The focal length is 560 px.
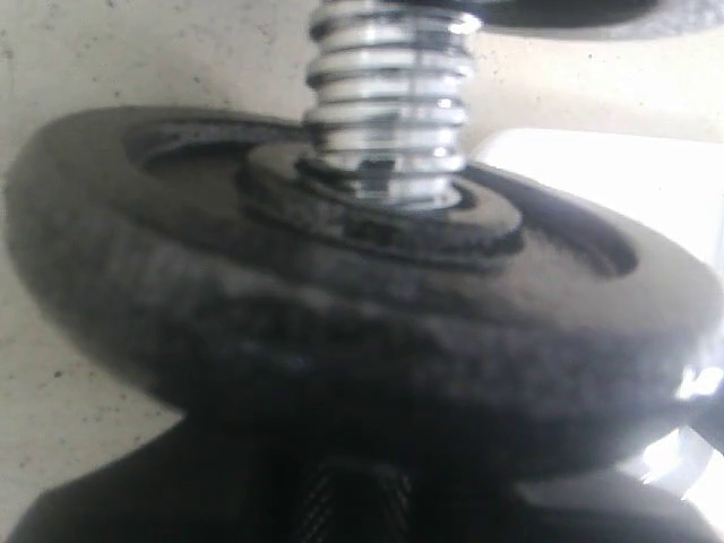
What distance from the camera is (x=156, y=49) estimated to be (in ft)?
0.34

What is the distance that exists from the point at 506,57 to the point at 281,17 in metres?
0.08

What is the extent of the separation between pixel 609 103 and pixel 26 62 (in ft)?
0.61

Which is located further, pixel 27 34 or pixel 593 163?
pixel 593 163

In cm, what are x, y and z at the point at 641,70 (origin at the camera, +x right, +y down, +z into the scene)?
(10.8, -6.7, 21.6)

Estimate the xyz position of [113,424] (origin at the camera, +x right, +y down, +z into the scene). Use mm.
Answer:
(-47, 34, 108)

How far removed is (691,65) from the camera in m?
0.24

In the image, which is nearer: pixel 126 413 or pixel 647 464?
pixel 126 413

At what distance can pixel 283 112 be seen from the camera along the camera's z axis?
12.1 cm

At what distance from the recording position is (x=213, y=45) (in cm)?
10.9

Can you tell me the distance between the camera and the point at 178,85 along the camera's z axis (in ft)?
0.35

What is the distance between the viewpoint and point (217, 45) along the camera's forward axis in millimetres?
110

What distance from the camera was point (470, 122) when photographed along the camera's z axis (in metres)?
0.16

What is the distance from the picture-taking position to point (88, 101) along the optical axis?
0.10 metres

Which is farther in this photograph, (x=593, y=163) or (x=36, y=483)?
(x=593, y=163)

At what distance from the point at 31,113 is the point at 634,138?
0.21 metres
